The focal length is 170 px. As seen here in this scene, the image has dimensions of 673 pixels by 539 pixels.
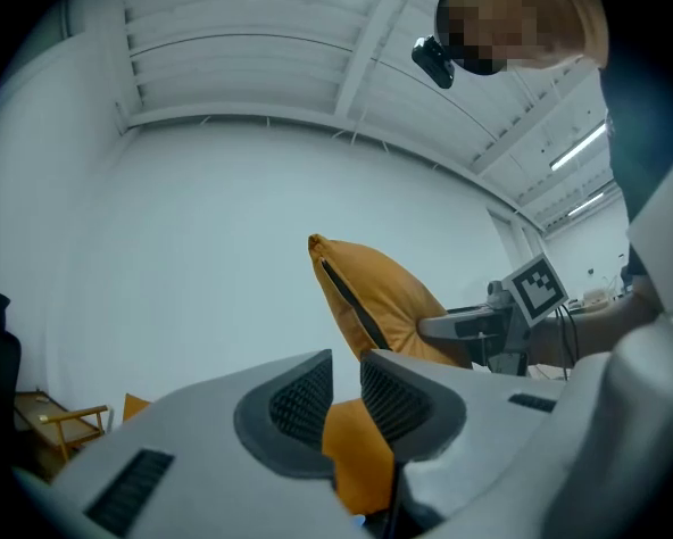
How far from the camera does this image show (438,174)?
162.4 cm

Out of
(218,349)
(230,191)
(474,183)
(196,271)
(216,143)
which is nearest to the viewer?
(218,349)

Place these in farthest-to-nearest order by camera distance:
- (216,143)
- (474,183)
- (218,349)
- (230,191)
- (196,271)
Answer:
(474,183)
(216,143)
(230,191)
(196,271)
(218,349)

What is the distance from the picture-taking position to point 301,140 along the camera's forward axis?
1.159 metres

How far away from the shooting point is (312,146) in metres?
1.161

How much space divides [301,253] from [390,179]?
1.003 metres

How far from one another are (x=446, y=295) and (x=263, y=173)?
139.3cm

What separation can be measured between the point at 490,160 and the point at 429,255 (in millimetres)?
1802

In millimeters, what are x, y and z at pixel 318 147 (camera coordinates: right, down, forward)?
(-144, -956, 1178)

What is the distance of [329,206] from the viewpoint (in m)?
0.981

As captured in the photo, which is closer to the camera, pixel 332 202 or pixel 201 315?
pixel 201 315

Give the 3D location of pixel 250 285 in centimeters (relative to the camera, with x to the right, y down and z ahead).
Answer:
(-37.0, 7.1, 70.2)

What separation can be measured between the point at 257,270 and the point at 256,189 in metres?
0.494

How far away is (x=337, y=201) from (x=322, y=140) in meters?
0.700

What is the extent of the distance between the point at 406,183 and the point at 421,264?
767 mm

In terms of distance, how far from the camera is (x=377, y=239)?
99.2 cm

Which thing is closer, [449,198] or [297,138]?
[297,138]

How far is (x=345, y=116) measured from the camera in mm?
1103

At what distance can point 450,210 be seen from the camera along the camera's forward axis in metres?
1.399

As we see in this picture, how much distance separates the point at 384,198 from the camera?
1.155 metres

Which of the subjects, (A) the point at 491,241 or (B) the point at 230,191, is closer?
(B) the point at 230,191

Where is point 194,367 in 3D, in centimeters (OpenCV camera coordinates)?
(-55.5, 38.4, 51.4)

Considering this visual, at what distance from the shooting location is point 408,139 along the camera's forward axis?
53.46 inches
